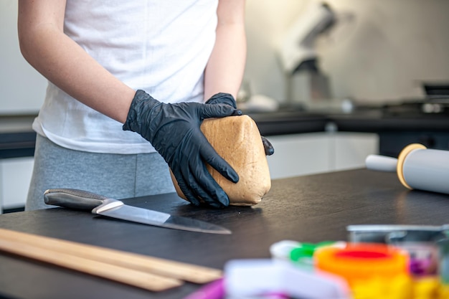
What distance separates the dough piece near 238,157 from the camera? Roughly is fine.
1.4 m

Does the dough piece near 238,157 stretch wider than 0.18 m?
no

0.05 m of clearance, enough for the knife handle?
yes

